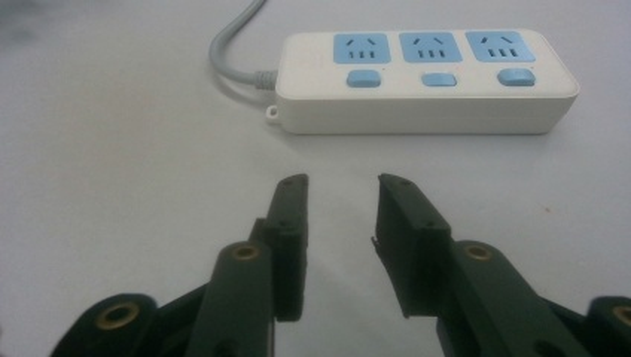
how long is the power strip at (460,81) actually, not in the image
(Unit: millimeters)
Maybe 165 mm.
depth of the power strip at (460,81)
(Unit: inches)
It's roughly 7.1 in from the lens.
